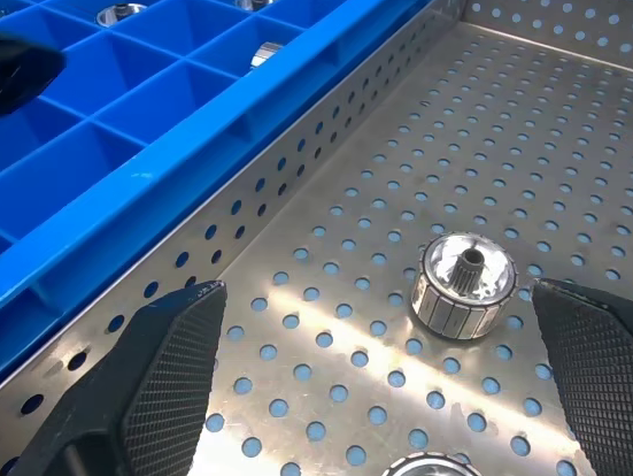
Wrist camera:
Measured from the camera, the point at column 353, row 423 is 16.1 cm away.
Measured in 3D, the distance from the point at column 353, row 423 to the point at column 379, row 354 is 2.9 cm.
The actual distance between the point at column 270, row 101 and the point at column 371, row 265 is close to 8.4 cm.
